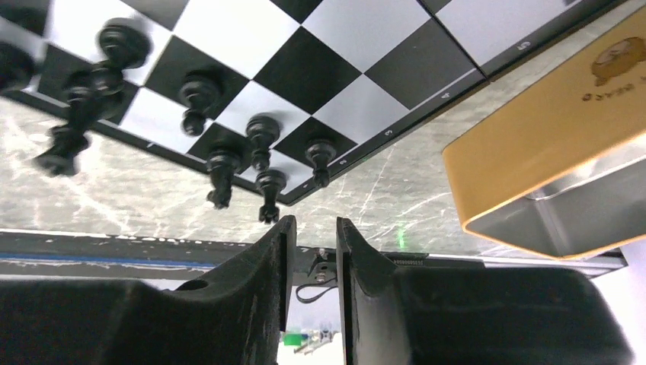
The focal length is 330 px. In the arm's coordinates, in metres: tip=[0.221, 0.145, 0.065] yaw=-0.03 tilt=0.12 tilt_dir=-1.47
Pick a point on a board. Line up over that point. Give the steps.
Board: pixel (348, 68)
Going straight down, the gripper lands at: (316, 179)
Error right in the image ≈ 0.014 m
Error up in the image ≈ 0.050 m
Image right, in the arm's axes = (cos(yaw), sin(yaw)) = (cos(-0.03), sin(-0.03)) = (1.000, -0.030)
Image up, in the arm's axes = (-sin(yaw), cos(yaw)) = (0.030, 1.000)
Move = error right * image right + error up * image up = 0.014 * (1.000, -0.030) + 0.050 * (0.030, 1.000) = (0.015, 0.050) m
Goal = tip + move = (0.221, 0.145) + (0.015, 0.050) = (0.236, 0.195) m
Distance to move = sqrt(0.015^2 + 0.050^2) = 0.052 m
Lined up to begin with (within 0.02 m)? 0.052 >= 0.02, so no
